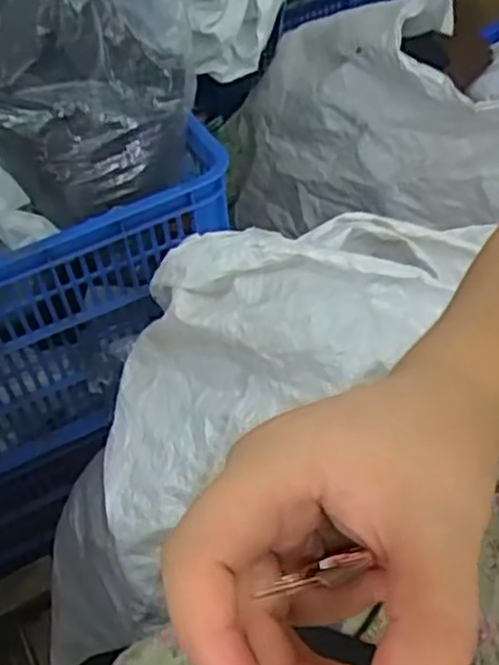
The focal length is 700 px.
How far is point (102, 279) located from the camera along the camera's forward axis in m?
0.75

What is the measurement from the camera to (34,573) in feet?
3.22

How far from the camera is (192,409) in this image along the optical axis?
1.992ft

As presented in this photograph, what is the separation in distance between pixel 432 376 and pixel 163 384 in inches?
16.52

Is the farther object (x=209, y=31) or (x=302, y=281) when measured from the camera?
(x=209, y=31)

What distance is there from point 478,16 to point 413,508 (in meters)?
1.41

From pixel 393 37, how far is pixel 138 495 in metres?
0.68

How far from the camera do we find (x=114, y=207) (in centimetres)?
70.3

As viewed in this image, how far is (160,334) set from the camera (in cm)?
62.6

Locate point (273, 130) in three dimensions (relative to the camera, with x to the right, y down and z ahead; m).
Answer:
(0.037, -0.313, 1.126)

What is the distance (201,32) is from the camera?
106.6cm

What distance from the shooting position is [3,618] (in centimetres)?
95.1

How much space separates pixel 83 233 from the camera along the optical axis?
0.69m

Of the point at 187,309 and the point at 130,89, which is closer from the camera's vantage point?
the point at 187,309

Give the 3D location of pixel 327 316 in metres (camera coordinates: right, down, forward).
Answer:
(0.061, -0.012, 0.553)

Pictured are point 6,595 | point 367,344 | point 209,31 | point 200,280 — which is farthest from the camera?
point 209,31

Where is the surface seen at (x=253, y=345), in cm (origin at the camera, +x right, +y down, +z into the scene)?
(0.3, 1.2, 56.0)

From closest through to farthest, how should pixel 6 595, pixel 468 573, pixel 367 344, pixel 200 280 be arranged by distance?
pixel 468 573
pixel 367 344
pixel 200 280
pixel 6 595

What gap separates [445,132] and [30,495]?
74.0 cm

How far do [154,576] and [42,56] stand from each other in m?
0.47

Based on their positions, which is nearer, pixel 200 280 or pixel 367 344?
pixel 367 344

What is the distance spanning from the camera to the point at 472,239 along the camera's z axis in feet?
2.67

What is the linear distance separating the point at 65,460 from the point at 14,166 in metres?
0.39
